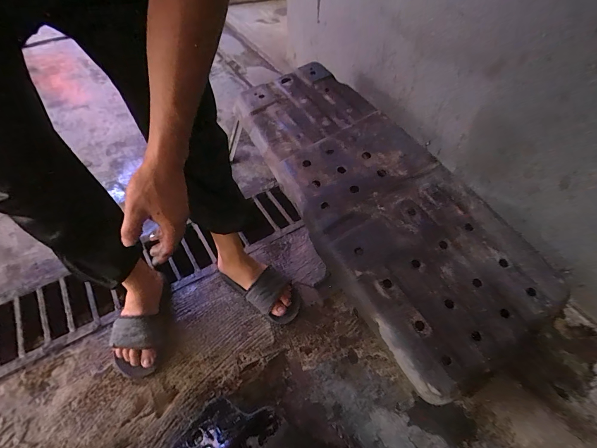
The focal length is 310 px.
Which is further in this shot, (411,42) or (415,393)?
(411,42)

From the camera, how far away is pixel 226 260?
74.0 centimetres

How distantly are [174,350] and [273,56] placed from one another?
4.578 ft

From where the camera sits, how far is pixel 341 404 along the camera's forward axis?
643 mm

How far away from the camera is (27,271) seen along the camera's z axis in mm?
789

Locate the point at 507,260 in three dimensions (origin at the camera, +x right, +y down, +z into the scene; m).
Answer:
(0.456, 0.079, 0.674)

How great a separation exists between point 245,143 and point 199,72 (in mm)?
810

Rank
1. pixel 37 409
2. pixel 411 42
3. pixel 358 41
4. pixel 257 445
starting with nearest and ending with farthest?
pixel 257 445 < pixel 37 409 < pixel 411 42 < pixel 358 41

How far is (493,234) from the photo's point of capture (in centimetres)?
70.7

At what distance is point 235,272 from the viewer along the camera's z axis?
0.730 m

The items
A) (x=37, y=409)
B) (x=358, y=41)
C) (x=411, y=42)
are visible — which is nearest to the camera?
(x=37, y=409)

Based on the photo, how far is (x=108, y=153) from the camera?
1.062m

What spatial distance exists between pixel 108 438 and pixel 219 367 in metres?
0.229

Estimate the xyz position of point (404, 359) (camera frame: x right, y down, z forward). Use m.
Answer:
(0.213, 0.272, 0.617)

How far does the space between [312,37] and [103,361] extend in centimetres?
128.3

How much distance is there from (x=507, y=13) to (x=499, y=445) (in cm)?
81.4

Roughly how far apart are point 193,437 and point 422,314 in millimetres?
488

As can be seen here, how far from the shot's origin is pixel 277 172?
84.1 centimetres

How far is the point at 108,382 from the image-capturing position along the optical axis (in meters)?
0.647

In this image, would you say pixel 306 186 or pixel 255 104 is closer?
pixel 306 186

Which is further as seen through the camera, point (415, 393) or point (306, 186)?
point (306, 186)

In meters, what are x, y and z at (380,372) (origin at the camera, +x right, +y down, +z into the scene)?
(0.181, 0.327, 0.680)

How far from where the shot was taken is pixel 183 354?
68.5cm
